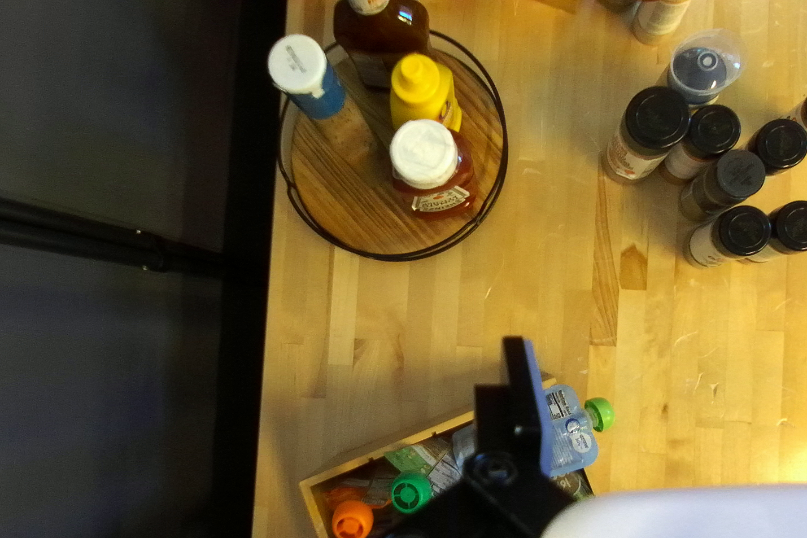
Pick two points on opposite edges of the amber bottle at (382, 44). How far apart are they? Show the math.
Actual size ≈ 8.0 cm
Edges: (339, 44), (428, 44)
Apparent size = 428 − 339 = 89 px
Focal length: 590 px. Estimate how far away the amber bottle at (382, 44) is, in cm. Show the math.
Depth = focal length × actual size ÷ apparent size = 590 × 8.0 ÷ 89 = 53.0 cm
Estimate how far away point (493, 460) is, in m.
0.11
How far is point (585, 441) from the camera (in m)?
0.52
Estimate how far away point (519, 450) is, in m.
0.11
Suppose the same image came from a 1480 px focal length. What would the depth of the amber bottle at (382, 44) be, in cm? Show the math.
Depth = focal length × actual size ÷ apparent size = 1480 × 8.0 ÷ 89 = 133.0 cm
